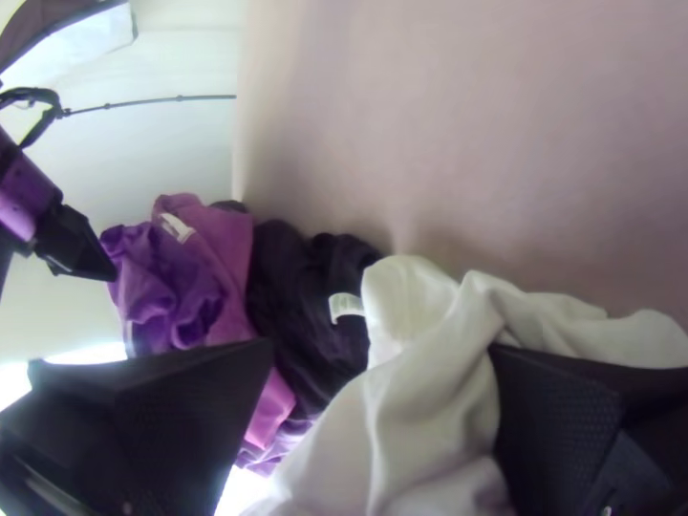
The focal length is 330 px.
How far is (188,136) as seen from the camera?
144.2cm

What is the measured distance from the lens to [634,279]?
3.22 inches

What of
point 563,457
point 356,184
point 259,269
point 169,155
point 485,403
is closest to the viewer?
point 563,457

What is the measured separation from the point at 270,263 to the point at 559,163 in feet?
0.705

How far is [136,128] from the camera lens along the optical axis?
1271 millimetres

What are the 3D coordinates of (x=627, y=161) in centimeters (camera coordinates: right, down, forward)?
(9.6, -3.4, 7.8)

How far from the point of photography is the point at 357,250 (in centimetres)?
20.6

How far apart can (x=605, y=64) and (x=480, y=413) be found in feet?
0.420

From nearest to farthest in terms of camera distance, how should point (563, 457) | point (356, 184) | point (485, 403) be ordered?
point (563, 457), point (485, 403), point (356, 184)

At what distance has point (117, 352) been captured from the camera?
80.6 centimetres

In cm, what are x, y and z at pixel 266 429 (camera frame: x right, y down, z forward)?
(-5.7, 12.1, 20.7)

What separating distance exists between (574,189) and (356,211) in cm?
14.0

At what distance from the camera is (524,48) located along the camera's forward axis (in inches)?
3.91

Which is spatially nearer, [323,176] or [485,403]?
[485,403]

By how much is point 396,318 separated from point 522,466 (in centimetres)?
8.1

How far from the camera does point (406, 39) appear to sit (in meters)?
0.150

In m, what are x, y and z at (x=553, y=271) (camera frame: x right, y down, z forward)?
(0.082, 0.005, 0.111)

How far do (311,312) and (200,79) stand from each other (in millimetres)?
1558

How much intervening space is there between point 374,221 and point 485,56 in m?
0.117

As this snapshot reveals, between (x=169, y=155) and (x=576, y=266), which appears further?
(x=169, y=155)

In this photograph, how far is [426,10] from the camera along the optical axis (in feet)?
0.438

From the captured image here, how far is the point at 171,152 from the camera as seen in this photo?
1437 millimetres
